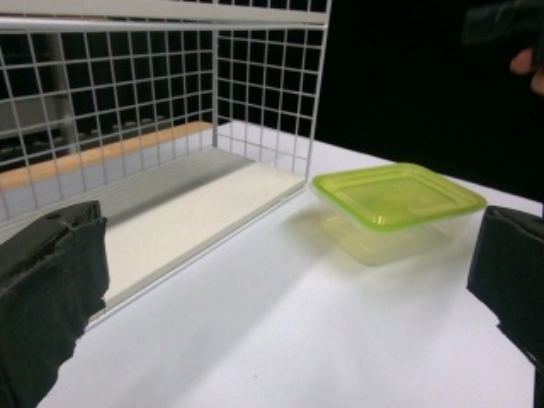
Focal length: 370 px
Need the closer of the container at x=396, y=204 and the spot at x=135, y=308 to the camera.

The spot at x=135, y=308

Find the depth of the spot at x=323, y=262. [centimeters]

34.2 centimeters

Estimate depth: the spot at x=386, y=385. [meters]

0.235 meters

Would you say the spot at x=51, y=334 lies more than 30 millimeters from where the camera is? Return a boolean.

True

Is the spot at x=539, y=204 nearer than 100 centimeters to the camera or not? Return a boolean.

True

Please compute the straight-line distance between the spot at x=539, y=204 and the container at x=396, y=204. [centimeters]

27.1 centimeters

